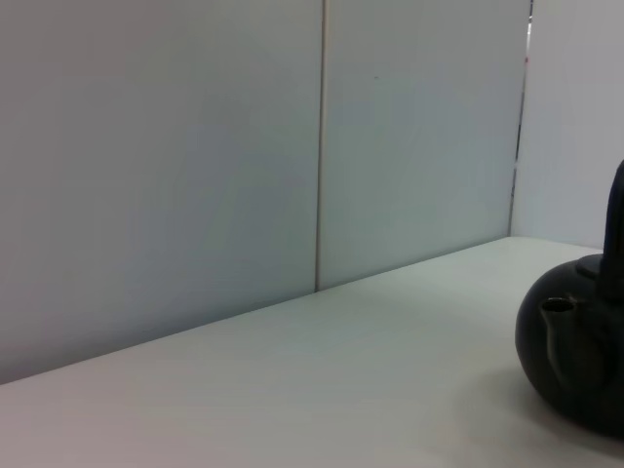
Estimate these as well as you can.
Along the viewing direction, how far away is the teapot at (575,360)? around 29.6 cm
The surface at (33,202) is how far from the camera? around 38.9 cm
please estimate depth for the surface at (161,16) around 42.5 cm
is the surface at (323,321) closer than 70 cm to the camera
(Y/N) Y
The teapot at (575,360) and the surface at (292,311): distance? around 27.2 cm
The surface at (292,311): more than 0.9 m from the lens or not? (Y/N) N
